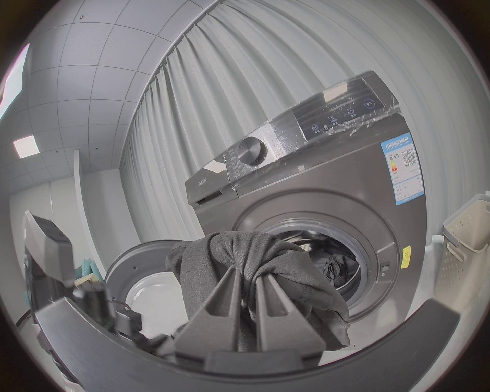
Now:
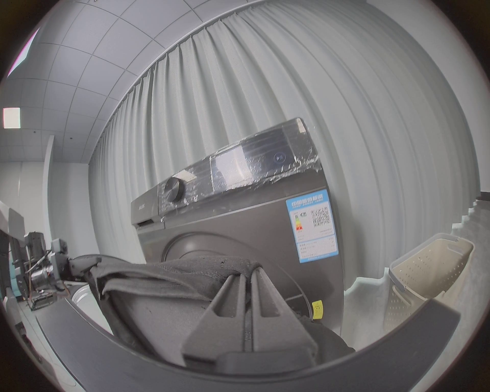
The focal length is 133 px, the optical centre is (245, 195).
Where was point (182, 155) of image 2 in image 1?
[217, 138]
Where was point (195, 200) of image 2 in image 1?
[283, 155]
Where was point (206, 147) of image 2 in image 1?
[243, 125]
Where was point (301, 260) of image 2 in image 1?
[397, 202]
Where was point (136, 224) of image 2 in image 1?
[195, 203]
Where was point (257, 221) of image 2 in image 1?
[356, 166]
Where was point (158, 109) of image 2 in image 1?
[183, 97]
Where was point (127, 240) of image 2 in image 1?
[171, 230]
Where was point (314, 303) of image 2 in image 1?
[404, 249]
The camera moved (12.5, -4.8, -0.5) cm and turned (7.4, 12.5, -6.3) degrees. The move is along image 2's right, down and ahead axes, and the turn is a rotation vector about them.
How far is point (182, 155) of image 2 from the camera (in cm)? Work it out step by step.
Match in image 1: (217, 138)
Lens distortion: too large to triangulate
Depth ≈ 96.4 cm
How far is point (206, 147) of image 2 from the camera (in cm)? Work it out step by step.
Match in image 1: (243, 125)
Lens distortion: too large to triangulate
Depth ≈ 88.3 cm
